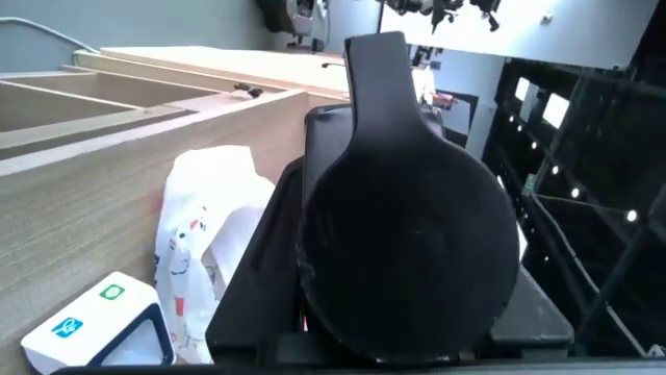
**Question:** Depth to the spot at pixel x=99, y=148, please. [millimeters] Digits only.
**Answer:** 304

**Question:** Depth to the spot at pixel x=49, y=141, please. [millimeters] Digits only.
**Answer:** 359

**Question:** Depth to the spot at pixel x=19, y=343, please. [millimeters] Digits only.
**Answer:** 273

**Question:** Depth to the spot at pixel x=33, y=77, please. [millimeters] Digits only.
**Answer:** 767

